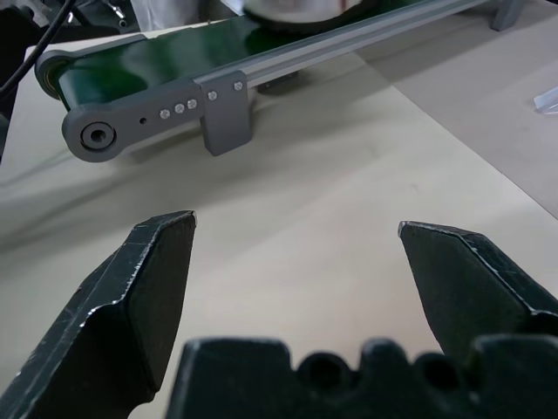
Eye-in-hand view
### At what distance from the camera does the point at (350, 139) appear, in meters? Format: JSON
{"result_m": 0.305}

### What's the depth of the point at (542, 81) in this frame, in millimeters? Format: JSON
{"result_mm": 374}

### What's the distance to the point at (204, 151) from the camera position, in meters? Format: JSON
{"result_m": 0.291}

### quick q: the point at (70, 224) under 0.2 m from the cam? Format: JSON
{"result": false}

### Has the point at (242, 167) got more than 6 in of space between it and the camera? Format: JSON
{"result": true}

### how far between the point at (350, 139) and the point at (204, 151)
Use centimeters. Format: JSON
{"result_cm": 12.8}

